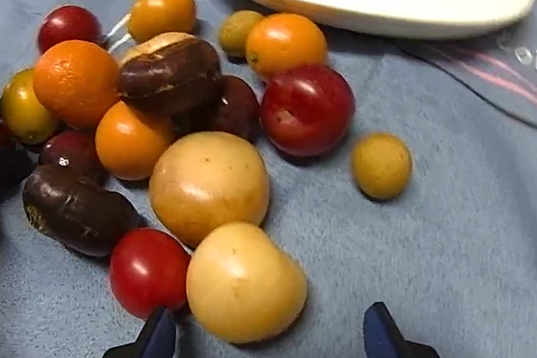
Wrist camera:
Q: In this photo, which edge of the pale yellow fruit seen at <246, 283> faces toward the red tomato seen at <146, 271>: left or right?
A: left
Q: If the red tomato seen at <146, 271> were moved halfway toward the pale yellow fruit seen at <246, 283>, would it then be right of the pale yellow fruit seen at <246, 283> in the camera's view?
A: no
